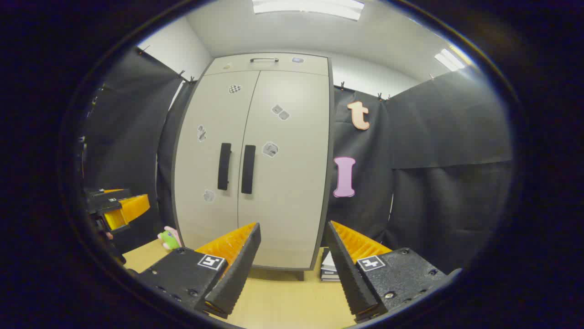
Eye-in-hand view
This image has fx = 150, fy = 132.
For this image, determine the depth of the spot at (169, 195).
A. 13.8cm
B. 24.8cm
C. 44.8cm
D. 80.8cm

D. 80.8cm

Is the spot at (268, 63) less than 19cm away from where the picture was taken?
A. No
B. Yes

A. No

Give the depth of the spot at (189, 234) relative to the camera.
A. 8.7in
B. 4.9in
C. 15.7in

C. 15.7in

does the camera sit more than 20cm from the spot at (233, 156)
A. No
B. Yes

B. Yes

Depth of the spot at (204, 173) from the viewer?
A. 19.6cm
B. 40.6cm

B. 40.6cm

